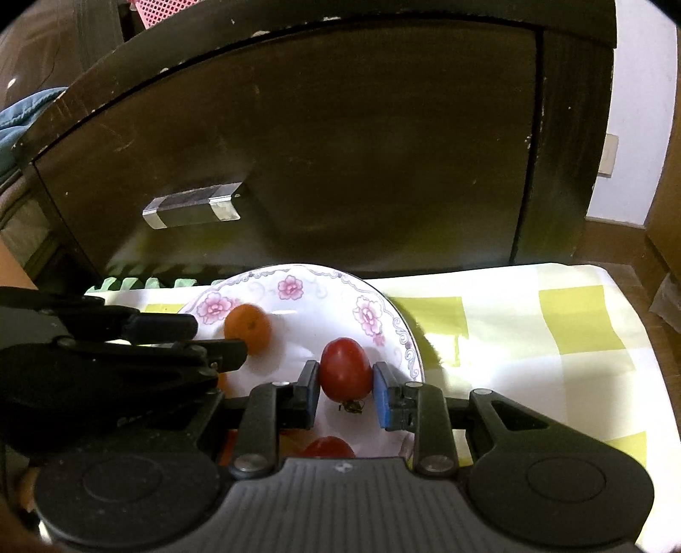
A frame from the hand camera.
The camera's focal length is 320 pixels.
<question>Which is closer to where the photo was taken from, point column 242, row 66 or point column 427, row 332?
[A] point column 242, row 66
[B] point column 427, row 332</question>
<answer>A</answer>
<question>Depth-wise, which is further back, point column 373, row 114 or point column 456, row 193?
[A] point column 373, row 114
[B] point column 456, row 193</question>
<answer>B</answer>
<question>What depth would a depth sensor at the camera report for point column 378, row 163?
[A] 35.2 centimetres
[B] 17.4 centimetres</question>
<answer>B</answer>
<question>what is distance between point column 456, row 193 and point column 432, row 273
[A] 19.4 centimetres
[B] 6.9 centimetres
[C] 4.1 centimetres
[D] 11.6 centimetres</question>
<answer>B</answer>
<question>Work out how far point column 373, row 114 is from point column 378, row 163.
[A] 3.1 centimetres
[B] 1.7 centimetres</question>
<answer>A</answer>
